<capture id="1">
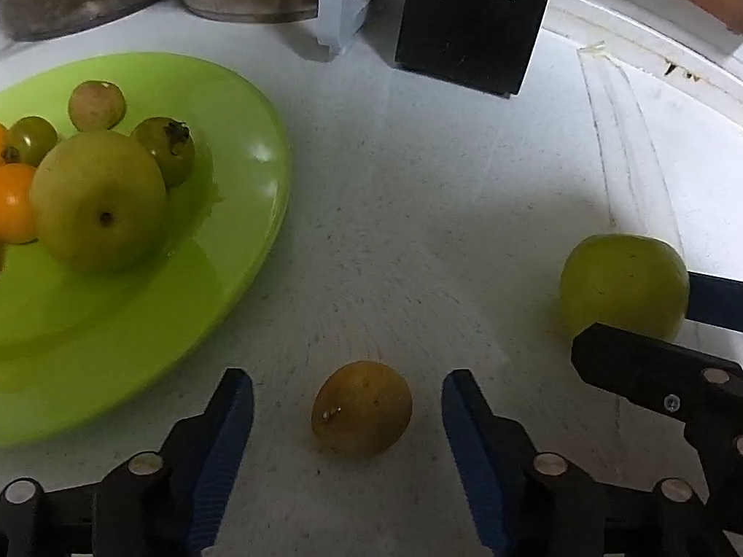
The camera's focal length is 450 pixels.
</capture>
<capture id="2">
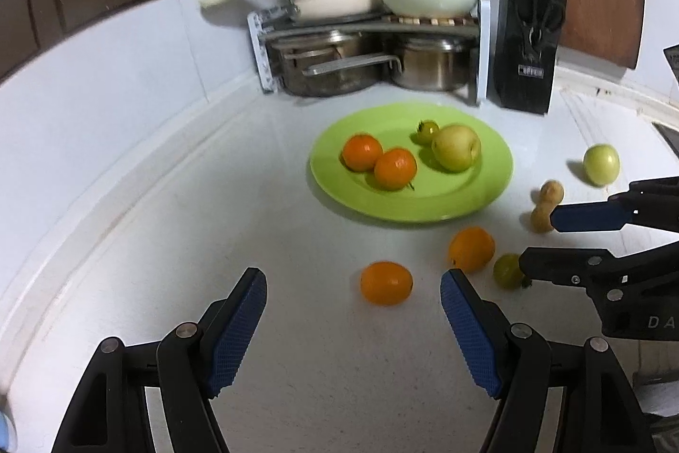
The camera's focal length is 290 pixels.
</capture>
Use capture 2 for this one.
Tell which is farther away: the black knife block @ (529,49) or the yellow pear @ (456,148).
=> the black knife block
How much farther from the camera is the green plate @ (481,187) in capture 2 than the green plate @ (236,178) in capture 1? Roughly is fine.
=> 9 cm
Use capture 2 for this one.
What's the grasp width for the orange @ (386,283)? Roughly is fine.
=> about 4 cm
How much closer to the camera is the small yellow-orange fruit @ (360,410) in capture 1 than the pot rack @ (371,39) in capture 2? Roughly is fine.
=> 35 cm
